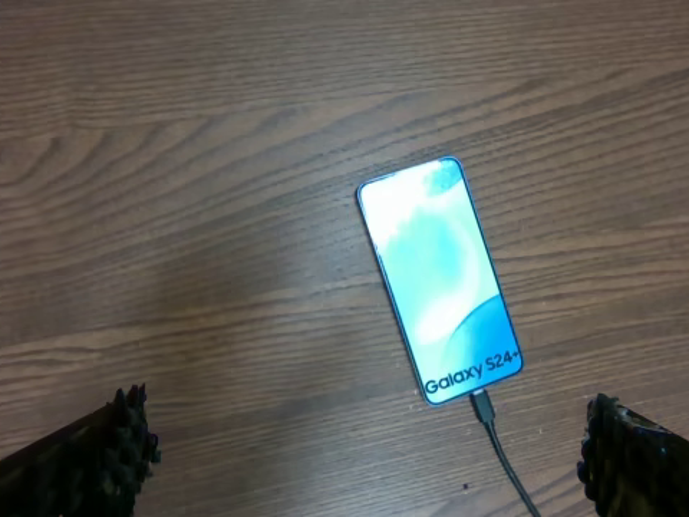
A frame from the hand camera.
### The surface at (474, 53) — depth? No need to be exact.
About 13 inches.

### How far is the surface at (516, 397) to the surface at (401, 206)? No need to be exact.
Roughly 6 inches.

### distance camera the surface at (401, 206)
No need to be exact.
12 inches, roughly.

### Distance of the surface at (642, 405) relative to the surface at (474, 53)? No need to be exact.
I get 11 inches.

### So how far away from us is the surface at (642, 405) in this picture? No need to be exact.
Its depth is about 13 inches.

